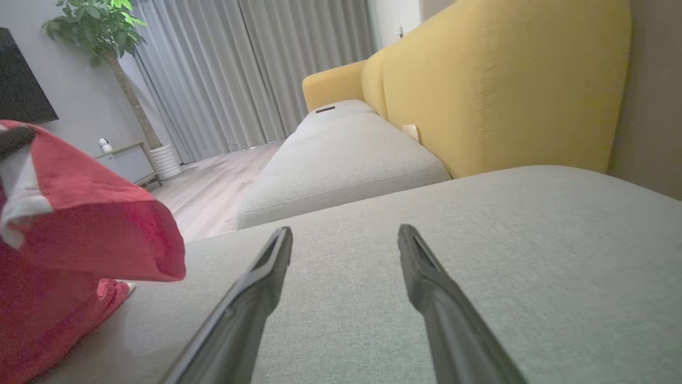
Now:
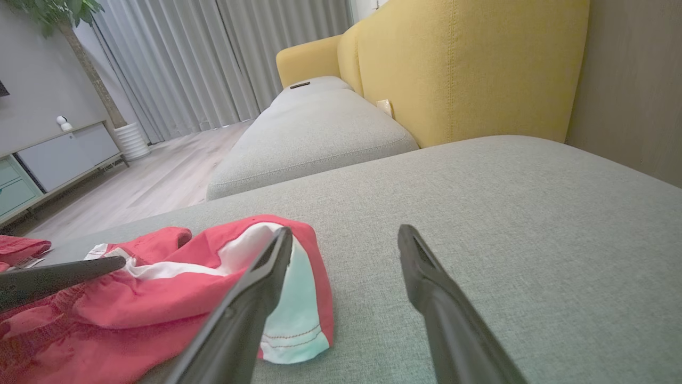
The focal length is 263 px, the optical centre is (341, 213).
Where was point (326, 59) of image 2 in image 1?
[350, 83]
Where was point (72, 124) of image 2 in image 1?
[112, 146]
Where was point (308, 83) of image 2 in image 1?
[333, 107]
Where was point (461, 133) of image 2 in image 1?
[495, 161]
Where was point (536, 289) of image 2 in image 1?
[605, 358]
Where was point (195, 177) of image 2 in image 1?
[223, 197]
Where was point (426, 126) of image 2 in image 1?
[457, 154]
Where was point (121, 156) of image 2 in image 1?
[155, 175]
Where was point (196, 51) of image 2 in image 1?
[228, 78]
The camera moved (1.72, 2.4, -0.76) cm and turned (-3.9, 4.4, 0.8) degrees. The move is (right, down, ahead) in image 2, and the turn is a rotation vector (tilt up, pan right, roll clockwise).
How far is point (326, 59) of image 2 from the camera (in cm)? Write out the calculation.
Same point in image 1: (350, 83)
Lens distortion: small
Without the rotation = (350, 83) rotated by (3.9, -4.4, -0.8) degrees = (328, 60)
Shift in x = 328 − 326 = 2 px, too small to triangulate
Depth by eye ≈ 253.4 cm
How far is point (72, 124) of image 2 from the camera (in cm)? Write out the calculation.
Same point in image 1: (112, 146)
Lens distortion: too large to triangulate
Depth by eye ≈ 247.0 cm
